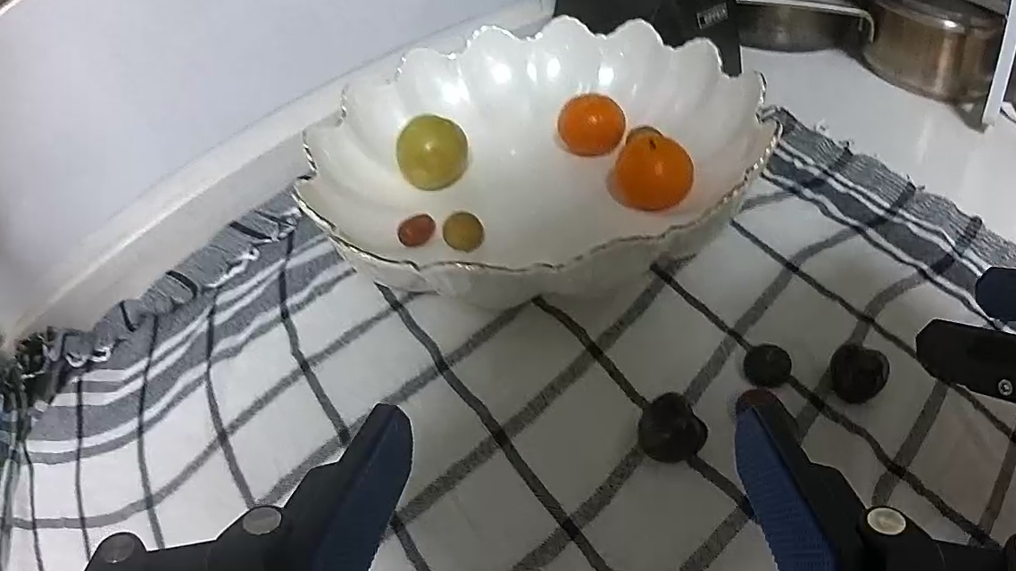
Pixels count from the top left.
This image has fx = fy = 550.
Query: Check this for me: is the large yellow-green round fruit at (x=433, y=152) wider than 4 inches? Answer in JSON.
Result: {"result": false}
Query: the move from the large yellow-green round fruit at (x=433, y=152) to the white scalloped bowl at (x=557, y=236) in camera left/right, up/down, forward/back? Give it in inches. Use signs: + is right and up and forward. Answer in JSON.
Result: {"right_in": 3.1, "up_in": -2.2, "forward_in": -0.7}
